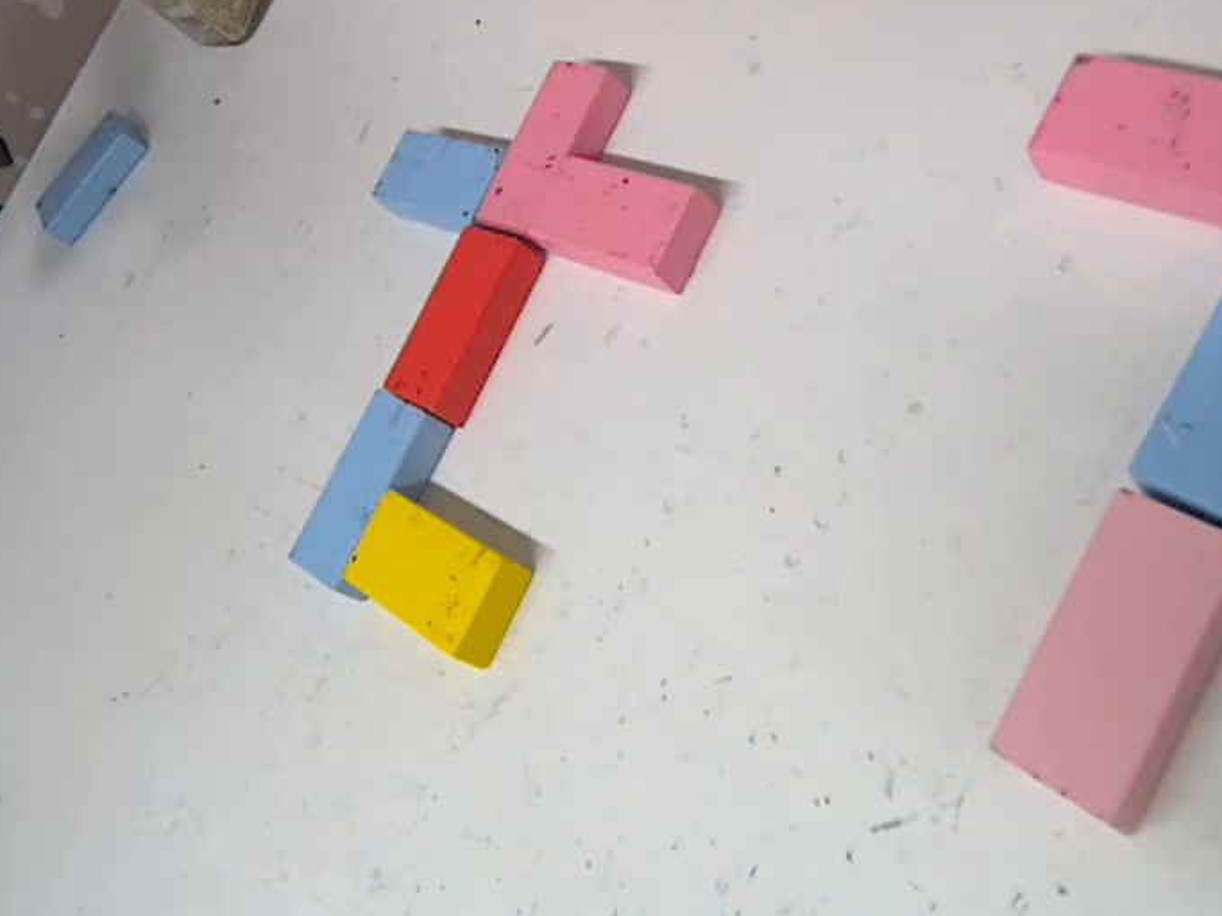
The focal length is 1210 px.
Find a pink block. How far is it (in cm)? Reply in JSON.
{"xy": [1103, 700], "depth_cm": 24.5}
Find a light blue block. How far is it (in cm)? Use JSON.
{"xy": [387, 462], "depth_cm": 39.1}
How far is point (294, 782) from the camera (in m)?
0.378
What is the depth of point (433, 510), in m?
0.391
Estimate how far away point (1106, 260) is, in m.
0.299
